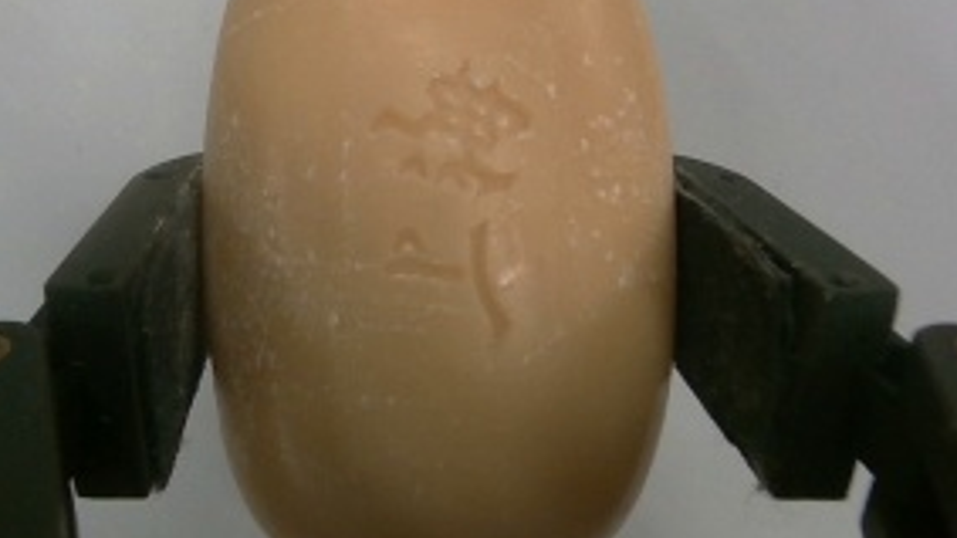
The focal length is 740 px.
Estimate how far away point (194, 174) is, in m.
0.09
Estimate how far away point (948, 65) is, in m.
0.15
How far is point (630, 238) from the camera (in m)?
0.07
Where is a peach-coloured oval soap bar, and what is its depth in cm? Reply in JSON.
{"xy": [437, 204], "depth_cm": 7.0}
